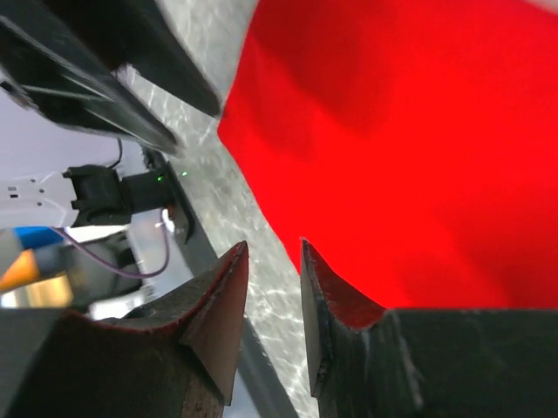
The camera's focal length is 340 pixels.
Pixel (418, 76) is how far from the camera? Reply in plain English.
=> Somewhere near 16.6 cm.
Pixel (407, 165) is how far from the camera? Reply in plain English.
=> Somewhere near 18.1 cm.
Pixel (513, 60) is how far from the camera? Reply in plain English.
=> Somewhere near 13.5 cm.
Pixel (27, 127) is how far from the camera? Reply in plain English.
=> Somewhere near 66.7 cm.
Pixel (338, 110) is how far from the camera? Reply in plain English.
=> Somewhere near 20.5 cm.
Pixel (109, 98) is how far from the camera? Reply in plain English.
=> Somewhere near 15.5 cm.
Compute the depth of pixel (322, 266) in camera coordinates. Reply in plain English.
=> 11.3 cm.
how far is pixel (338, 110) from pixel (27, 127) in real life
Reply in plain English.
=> Around 71.7 cm.
